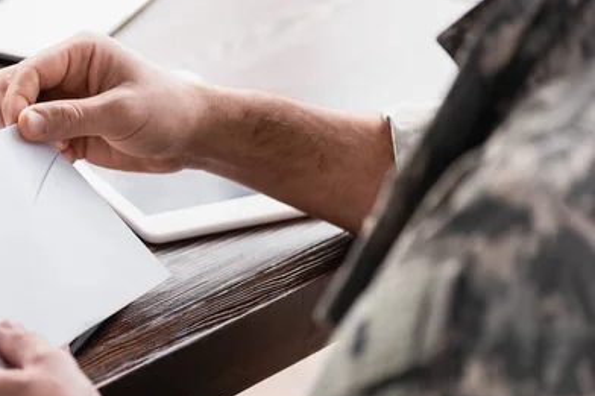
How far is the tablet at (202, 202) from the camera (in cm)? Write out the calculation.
Edges: (104, 198), (304, 215)
Actual span ~ 15.9 cm
Span in the image = sqrt((304 - 104)**2 + (215 - 198)**2) = 201 px
Focal length ~ 2060 px
Depth = focal length * actual span / span in the image = 2060 * 15.9 / 201 = 163.0 cm
